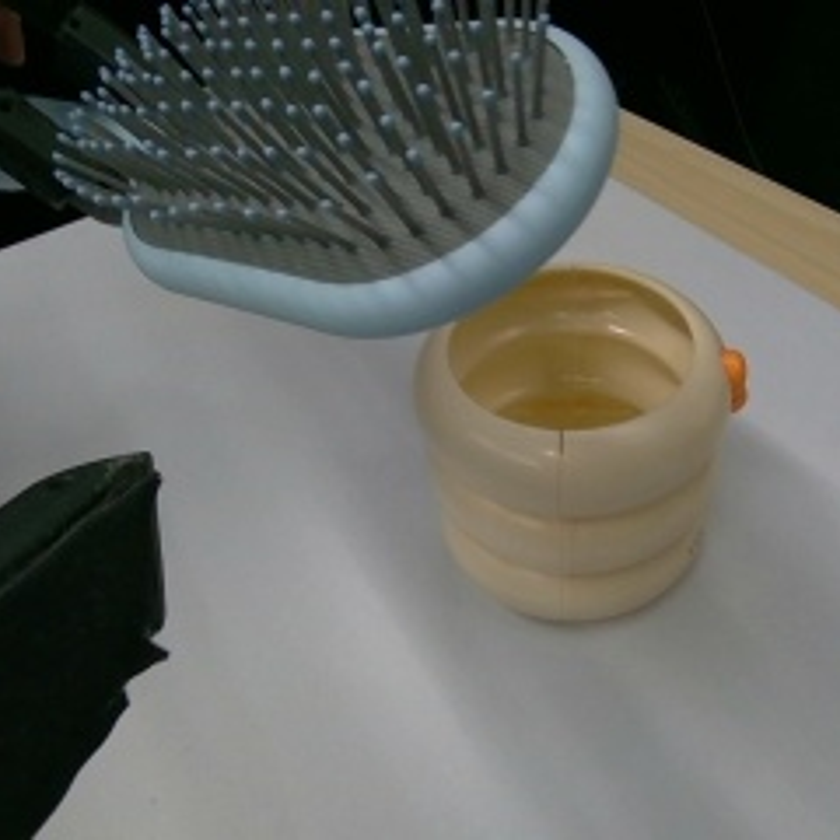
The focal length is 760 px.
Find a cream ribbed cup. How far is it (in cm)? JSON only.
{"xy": [572, 463], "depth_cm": 21.6}
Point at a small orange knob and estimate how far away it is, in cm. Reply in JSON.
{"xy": [733, 372], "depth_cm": 23.7}
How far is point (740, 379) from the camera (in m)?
0.238
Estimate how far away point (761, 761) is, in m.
0.243
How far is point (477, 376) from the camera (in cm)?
26.6
